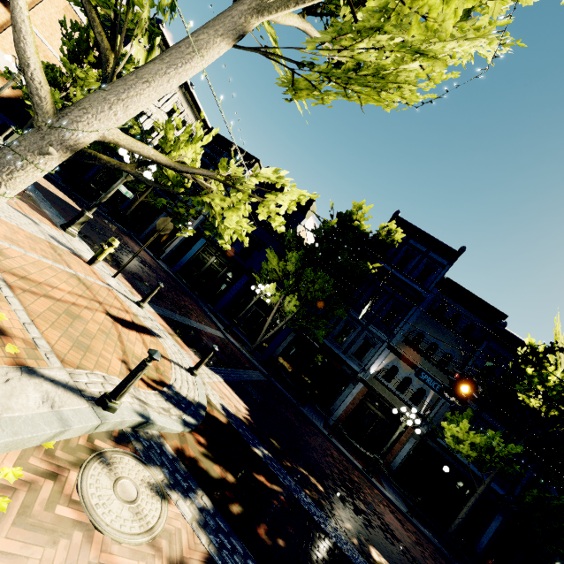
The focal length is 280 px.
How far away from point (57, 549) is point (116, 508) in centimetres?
61

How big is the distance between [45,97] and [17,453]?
2943 mm

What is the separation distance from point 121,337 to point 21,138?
13.6 ft

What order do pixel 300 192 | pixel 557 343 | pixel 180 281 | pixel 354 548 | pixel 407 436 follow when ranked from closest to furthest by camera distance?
pixel 300 192 → pixel 354 548 → pixel 557 343 → pixel 407 436 → pixel 180 281

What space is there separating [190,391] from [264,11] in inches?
244

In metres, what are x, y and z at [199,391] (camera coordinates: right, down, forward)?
(-1.87, 2.47, 6.40)

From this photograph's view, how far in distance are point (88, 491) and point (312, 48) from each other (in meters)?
4.63

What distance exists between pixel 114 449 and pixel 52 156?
122 inches

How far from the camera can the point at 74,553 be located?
2.13 metres

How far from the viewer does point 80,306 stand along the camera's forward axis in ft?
17.3

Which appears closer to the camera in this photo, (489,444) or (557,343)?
(489,444)

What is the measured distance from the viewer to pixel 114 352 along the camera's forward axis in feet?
16.0

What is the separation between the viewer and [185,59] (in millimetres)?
2596

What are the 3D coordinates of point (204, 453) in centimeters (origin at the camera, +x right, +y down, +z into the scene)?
(-125, 276, 457)

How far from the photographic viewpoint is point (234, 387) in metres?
8.94

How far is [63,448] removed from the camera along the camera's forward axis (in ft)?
9.12

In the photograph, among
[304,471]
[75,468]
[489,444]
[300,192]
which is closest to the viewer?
[75,468]

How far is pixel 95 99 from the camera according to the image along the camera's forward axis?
2.41 metres

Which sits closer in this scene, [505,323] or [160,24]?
[505,323]

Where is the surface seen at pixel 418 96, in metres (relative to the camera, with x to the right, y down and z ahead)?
(1.77, -2.39, 3.66)

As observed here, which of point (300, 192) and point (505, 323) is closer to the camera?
point (300, 192)

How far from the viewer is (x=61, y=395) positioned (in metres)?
3.11

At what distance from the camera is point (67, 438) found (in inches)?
115
